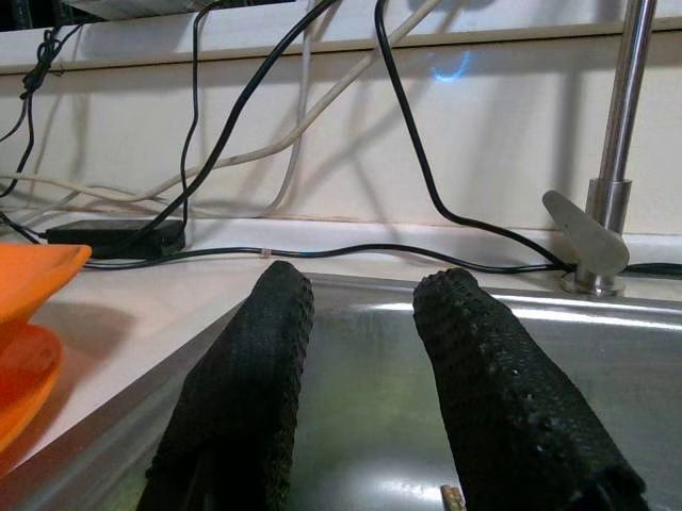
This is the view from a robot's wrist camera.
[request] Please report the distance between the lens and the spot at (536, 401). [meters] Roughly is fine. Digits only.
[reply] 0.06
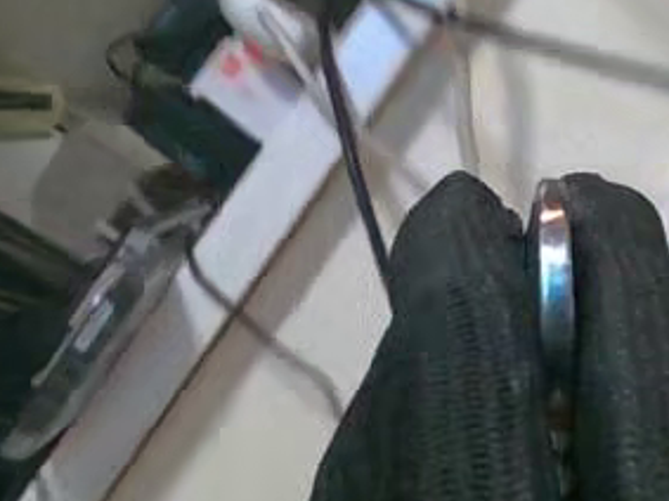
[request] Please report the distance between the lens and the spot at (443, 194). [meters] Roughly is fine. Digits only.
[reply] 0.09
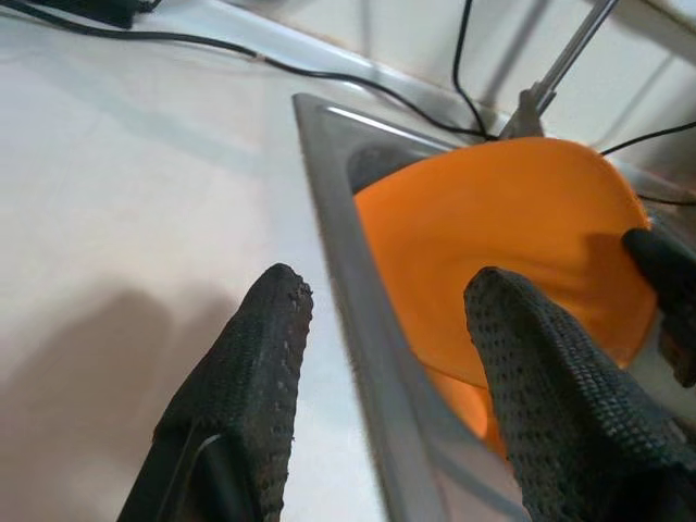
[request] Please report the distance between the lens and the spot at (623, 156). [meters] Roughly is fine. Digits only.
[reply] 0.62
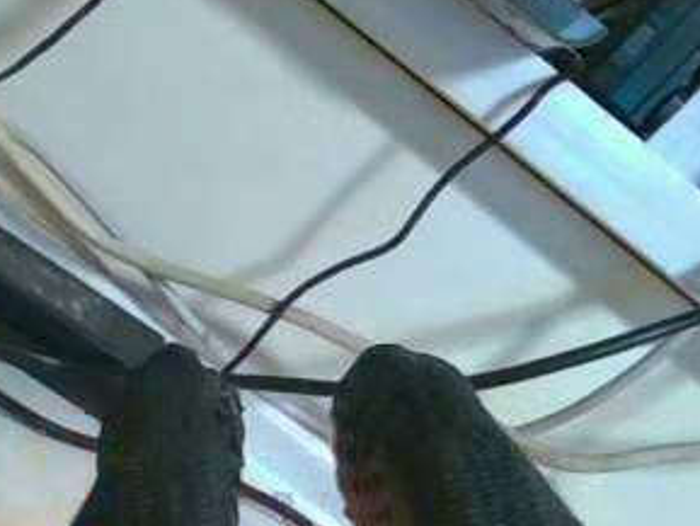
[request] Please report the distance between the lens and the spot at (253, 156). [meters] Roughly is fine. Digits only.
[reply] 0.47
